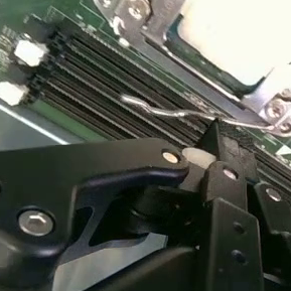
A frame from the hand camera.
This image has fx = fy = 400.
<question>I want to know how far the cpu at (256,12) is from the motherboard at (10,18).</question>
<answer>Straight line: 9.8 centimeters.</answer>
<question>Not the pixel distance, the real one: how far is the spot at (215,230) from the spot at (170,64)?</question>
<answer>Just about 9.7 centimeters.</answer>
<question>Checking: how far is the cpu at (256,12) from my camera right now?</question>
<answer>It's roughly 14.7 centimeters from the lens.</answer>
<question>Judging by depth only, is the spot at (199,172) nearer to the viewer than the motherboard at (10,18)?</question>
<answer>yes</answer>
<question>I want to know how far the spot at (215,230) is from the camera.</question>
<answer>The spot at (215,230) sits about 8.8 centimeters away.</answer>
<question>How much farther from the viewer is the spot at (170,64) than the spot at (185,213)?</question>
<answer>About 5.4 centimeters further away.</answer>
